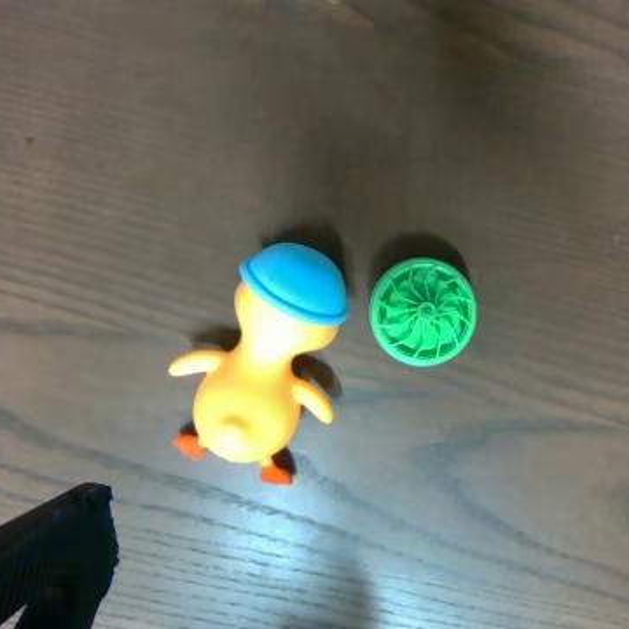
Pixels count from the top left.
which side of the image does the round green ribbed disc near (421, 299) need to move toward to line up with the gripper?
a. left
b. right
a. left
To reach the round green ribbed disc near (421, 299), which way would the small orange-yellow duck near (290, 296) need to slide across the image, right or left?
a. left
b. right
b. right
